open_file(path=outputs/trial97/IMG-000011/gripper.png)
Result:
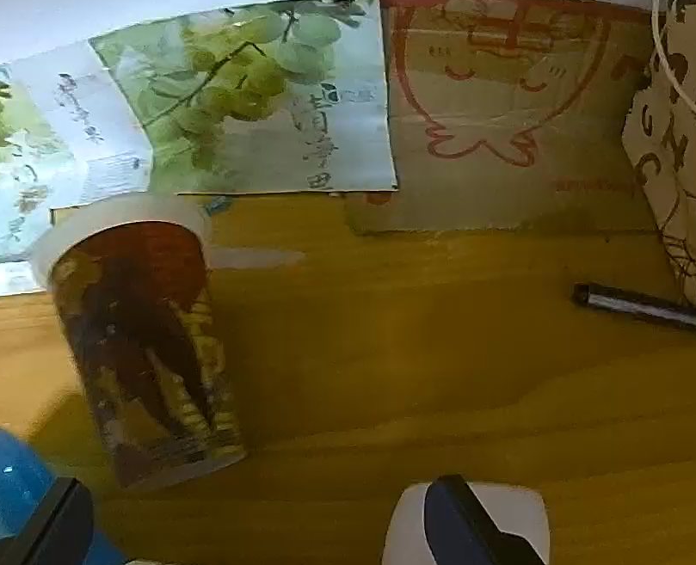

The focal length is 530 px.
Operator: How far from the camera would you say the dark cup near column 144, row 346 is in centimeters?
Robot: 19.1 centimeters
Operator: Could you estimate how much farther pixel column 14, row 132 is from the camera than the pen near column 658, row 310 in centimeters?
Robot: 4.9 centimeters
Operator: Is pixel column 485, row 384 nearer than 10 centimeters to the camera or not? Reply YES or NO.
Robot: NO
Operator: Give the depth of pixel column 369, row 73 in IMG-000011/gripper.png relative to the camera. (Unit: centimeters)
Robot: 28.9 centimeters
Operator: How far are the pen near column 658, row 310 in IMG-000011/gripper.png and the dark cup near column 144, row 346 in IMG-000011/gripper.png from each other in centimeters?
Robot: 24.9 centimeters
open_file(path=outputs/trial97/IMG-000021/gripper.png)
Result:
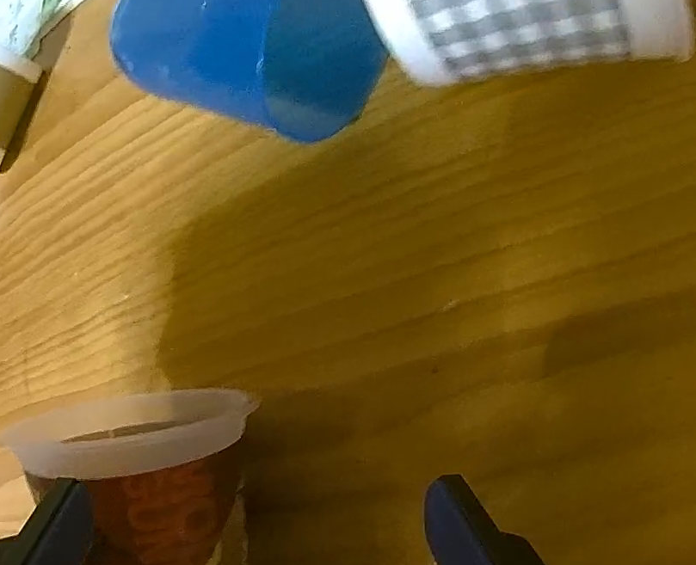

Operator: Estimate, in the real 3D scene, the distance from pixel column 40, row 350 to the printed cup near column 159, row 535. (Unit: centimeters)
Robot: 18.8 centimeters
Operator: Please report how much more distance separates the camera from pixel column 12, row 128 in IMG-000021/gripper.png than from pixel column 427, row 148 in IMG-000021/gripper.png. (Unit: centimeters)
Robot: 11.5 centimeters
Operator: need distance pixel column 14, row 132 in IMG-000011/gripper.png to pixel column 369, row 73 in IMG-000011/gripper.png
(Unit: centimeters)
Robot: 23.3 centimeters
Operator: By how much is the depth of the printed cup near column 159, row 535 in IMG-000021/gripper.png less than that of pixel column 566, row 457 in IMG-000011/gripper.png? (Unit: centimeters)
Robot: 10.2 centimeters
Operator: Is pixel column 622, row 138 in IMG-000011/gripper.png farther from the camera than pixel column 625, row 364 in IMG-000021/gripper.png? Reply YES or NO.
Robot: YES
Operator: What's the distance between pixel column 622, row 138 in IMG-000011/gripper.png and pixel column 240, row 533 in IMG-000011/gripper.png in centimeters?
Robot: 32.6 centimeters
